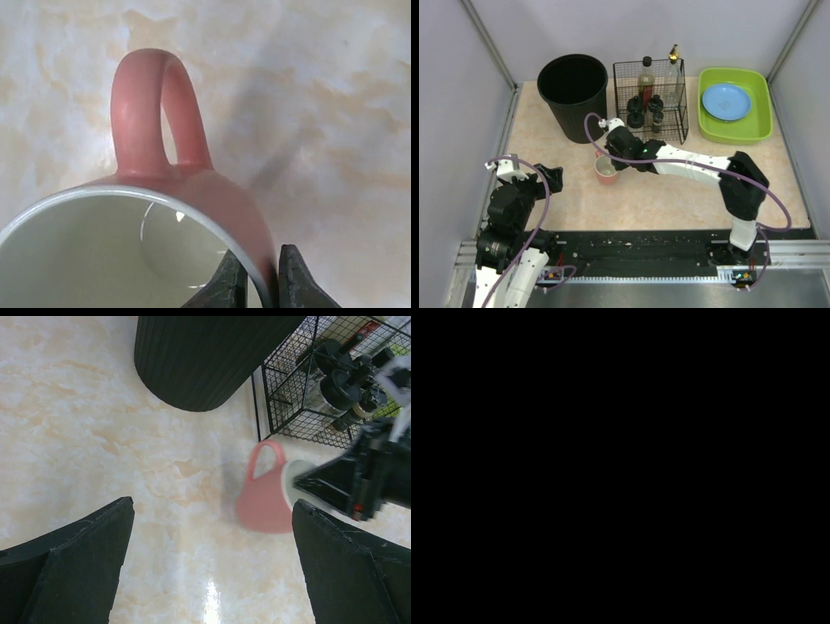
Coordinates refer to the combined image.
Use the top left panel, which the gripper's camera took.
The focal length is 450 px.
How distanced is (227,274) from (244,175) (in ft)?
0.457

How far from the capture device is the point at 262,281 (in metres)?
0.107

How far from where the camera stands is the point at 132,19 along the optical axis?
0.873ft

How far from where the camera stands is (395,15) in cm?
22.5

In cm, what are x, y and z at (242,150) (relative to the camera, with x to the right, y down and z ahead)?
(2.1, -0.2, 24.9)

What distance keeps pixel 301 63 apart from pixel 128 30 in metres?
0.099

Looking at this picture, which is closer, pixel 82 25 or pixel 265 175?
pixel 265 175

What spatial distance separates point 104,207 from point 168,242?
1.44 inches

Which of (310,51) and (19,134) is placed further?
(19,134)

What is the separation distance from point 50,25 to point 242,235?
21.1cm

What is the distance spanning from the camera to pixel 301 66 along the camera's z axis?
239mm

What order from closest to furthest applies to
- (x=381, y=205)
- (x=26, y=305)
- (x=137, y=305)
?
1. (x=26, y=305)
2. (x=137, y=305)
3. (x=381, y=205)

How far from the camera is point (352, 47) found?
0.760 feet

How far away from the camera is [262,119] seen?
0.807ft

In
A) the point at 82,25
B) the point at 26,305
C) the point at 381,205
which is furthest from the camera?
the point at 82,25

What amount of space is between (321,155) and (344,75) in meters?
0.044

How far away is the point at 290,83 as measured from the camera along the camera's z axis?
24.1cm

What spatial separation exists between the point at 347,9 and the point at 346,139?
0.220 feet

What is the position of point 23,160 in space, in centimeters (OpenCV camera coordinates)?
(-10.6, 0.5, 28.7)

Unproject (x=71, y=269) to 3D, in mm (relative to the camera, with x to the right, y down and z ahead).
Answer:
(-43, 38, 153)

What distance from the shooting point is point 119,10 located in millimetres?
268

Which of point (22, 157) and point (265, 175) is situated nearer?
point (265, 175)

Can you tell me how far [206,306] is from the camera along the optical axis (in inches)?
3.60
